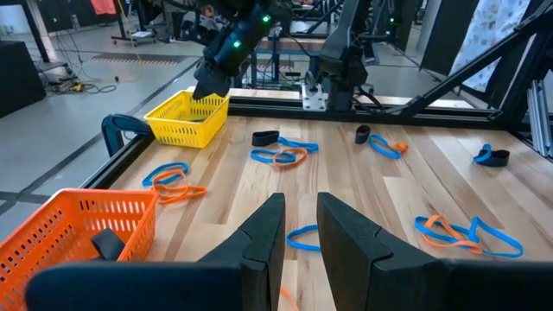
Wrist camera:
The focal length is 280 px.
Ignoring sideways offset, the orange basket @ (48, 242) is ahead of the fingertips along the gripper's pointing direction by 141 millimeters.
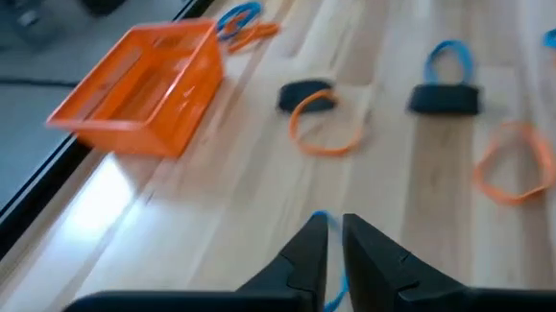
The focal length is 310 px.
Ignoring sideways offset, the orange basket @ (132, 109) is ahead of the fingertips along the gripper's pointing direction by 245 millimeters.
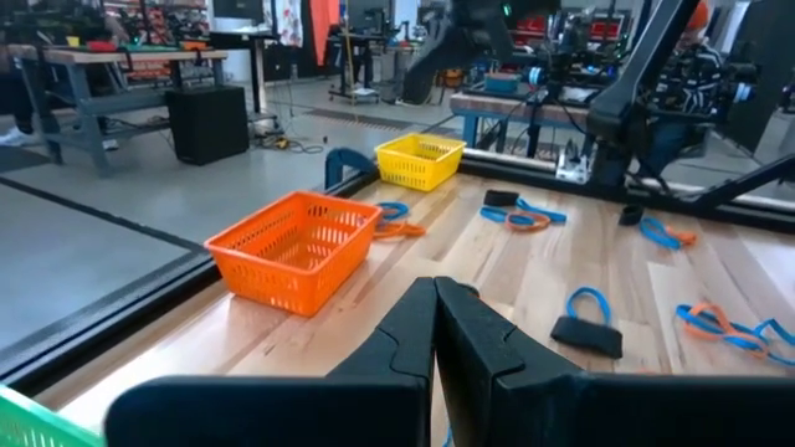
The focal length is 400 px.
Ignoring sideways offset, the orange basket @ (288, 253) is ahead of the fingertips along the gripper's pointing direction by 318 millimeters.
